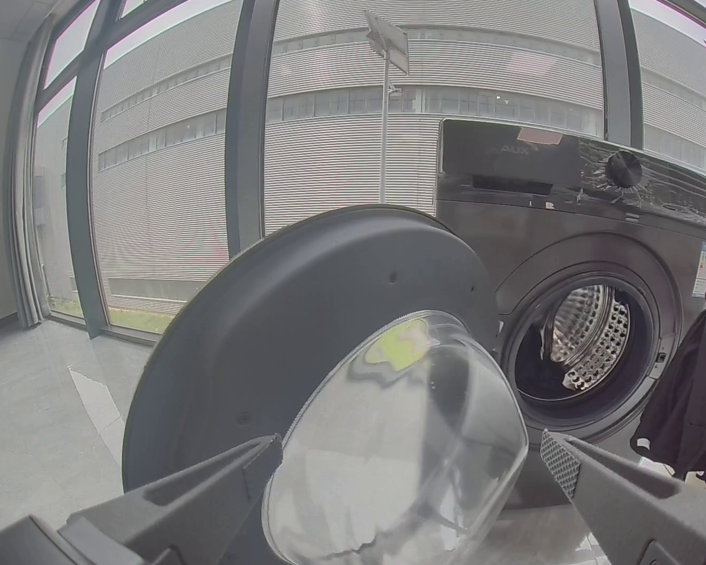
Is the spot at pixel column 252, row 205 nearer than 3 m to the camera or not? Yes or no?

Yes

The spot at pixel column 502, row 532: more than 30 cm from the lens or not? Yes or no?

Yes

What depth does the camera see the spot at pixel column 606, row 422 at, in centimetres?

37.9 cm

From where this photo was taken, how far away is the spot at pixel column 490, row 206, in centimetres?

35.4 cm

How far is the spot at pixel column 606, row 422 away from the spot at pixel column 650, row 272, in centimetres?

33.0 cm

